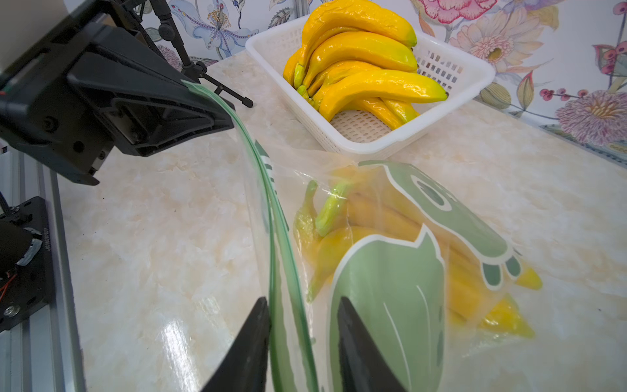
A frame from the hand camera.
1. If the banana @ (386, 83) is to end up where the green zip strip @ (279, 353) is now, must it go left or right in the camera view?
Left.
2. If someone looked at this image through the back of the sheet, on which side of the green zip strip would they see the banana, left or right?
Left.
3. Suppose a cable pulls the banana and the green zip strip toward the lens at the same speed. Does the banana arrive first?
No.
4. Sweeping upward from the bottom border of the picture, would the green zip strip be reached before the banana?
Yes.
